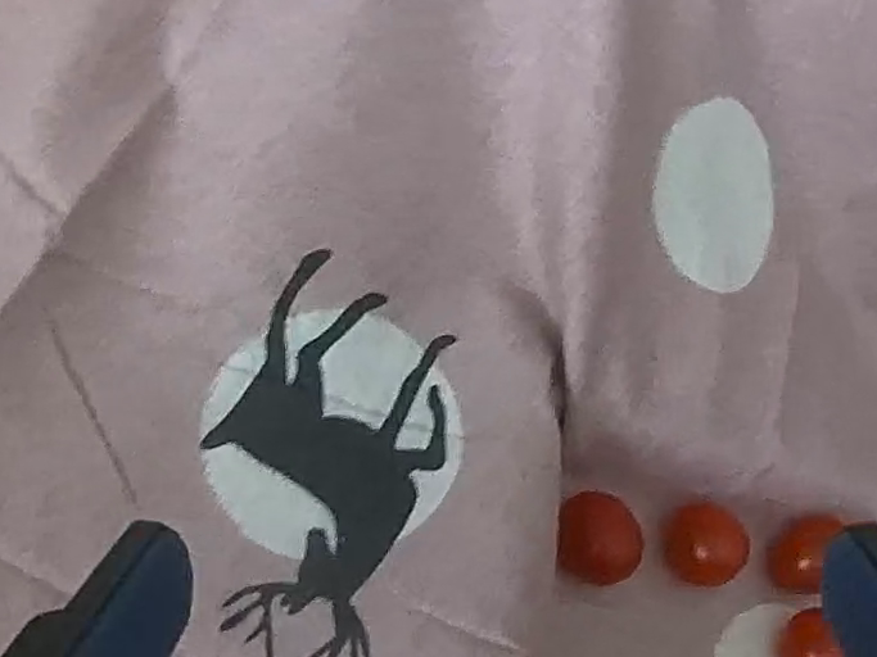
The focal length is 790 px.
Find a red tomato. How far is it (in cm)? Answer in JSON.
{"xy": [595, 528], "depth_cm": 23.2}
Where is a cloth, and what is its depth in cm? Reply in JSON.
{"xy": [767, 82], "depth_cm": 27.8}
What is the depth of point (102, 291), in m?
0.188
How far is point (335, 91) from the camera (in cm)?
21.4
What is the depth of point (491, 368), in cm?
22.8
